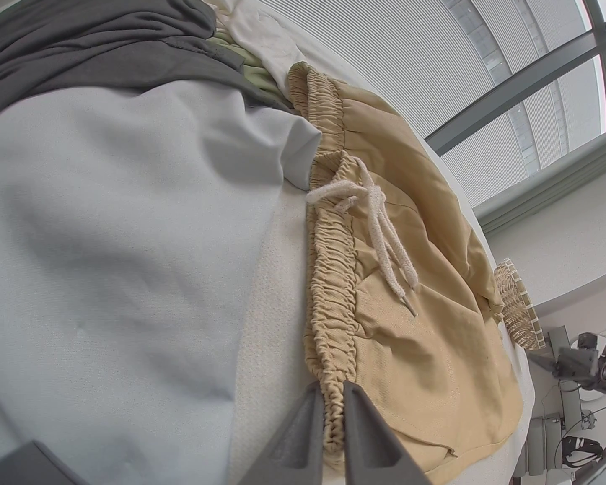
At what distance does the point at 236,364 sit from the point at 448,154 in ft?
5.315

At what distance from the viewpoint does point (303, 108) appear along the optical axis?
19.5 centimetres

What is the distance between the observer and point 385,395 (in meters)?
0.089

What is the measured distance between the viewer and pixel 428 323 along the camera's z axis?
6.05 inches

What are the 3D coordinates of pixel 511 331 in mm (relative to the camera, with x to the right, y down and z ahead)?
(509, 206, 358)

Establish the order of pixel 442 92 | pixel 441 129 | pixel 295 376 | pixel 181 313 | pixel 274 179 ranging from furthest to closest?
pixel 441 129
pixel 442 92
pixel 274 179
pixel 295 376
pixel 181 313

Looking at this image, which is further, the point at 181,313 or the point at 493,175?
the point at 493,175

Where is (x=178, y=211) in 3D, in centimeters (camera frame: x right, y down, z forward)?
(-4.6, -1.2, 7.5)

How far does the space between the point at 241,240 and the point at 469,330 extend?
8.86 inches

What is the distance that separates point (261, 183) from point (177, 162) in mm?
46

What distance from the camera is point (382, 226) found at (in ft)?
0.446

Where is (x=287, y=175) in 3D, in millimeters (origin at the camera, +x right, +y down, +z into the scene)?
(-10, -43, 137)

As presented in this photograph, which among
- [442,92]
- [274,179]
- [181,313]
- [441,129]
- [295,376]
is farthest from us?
[441,129]

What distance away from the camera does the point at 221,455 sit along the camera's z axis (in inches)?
1.95

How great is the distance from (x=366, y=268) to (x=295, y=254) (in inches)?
1.80

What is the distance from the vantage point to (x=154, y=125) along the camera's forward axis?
7.4cm

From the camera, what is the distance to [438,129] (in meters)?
1.181

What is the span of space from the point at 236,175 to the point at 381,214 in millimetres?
86

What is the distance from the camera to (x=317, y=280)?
10.8cm

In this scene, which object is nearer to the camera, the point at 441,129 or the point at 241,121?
the point at 241,121

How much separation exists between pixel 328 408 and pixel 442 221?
19.1cm

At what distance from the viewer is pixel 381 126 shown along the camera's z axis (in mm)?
163

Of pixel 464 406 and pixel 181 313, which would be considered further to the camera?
pixel 464 406
